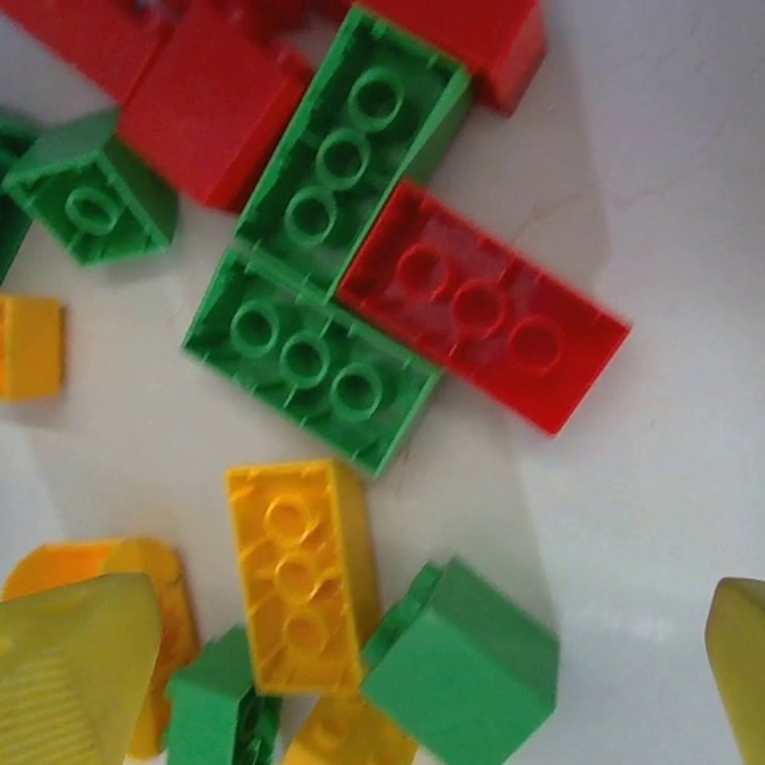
<question>Suppose the image were accidentally flipped horizontally. Would the green brick at column 462, row 665 then show up to the left or right of the yellow brick at column 313, row 612?</question>
<answer>left</answer>
<question>If this photo were flipped top-to-bottom, would the yellow brick at column 313, row 612 appear to the left or right of the green brick at column 462, row 665?</question>
<answer>left</answer>
